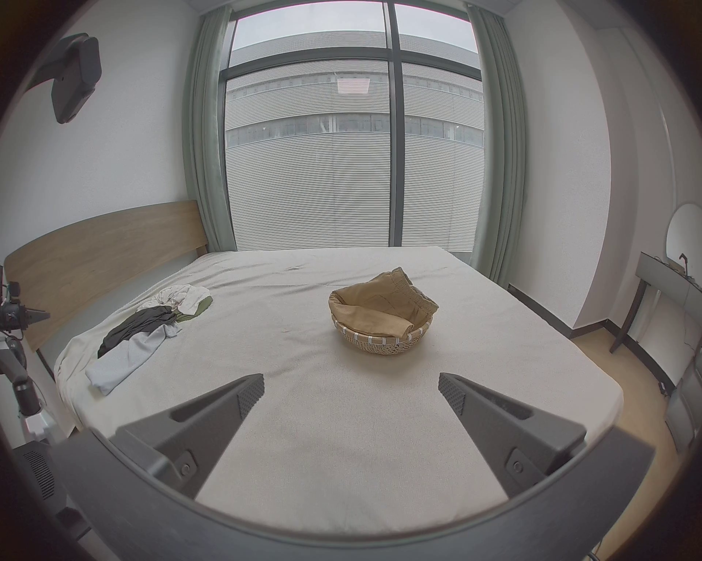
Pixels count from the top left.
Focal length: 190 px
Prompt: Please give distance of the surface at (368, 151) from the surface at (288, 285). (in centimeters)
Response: About 120.0cm.

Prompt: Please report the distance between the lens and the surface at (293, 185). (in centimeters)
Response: That's 136.6cm.

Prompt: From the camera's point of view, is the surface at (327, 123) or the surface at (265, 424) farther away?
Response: Looks like the surface at (327, 123).

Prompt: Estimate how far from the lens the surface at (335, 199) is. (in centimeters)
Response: It's about 142.4cm away.

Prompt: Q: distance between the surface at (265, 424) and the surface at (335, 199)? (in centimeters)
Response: About 146.4cm, straight-line.

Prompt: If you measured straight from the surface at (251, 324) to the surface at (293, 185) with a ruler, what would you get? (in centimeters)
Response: I'd say 121.4cm.

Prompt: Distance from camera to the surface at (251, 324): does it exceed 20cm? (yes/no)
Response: Yes

